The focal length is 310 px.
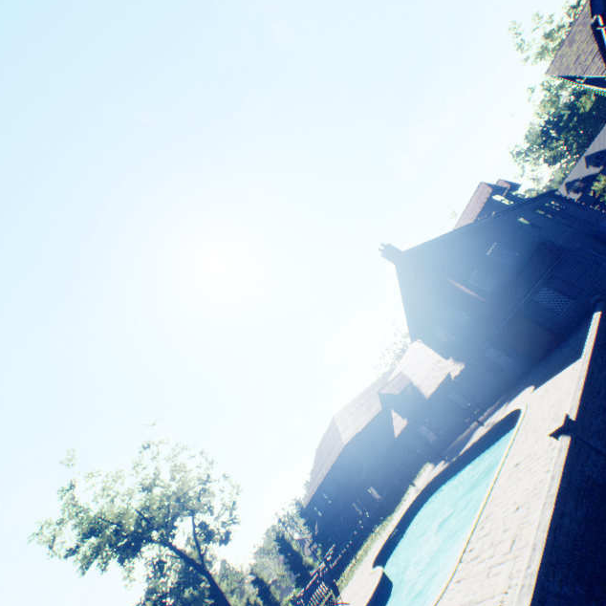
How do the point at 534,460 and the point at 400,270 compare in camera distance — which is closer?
the point at 534,460

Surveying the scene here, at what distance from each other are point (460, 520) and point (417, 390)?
31.9ft

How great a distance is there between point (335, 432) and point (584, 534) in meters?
38.4

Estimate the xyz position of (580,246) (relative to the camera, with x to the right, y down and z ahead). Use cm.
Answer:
(1652, -338, 1817)

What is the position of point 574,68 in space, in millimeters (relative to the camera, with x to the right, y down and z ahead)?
(17882, -15400, 20072)

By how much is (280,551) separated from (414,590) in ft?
125

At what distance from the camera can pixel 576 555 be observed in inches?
176

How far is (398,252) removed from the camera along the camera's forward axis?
22598mm

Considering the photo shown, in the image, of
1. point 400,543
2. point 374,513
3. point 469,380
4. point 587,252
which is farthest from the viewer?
point 374,513

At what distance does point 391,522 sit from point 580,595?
22261mm

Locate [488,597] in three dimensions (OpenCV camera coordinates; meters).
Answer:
(3.79, 5.99, 6.22)

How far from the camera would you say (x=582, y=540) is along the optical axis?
15.3ft

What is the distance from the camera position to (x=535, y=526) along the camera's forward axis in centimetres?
480

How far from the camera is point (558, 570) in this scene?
4.27 metres

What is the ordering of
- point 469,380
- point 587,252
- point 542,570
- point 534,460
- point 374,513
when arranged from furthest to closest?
point 374,513, point 469,380, point 587,252, point 534,460, point 542,570

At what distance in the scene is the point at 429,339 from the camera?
77.5 feet

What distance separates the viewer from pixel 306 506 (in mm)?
46200

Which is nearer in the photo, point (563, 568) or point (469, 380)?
point (563, 568)

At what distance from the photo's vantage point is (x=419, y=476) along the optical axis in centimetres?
2705

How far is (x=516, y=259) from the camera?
59.1 ft

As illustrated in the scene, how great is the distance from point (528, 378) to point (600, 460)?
14.2 metres

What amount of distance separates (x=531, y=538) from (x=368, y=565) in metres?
18.5

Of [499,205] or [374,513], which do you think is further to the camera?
[374,513]
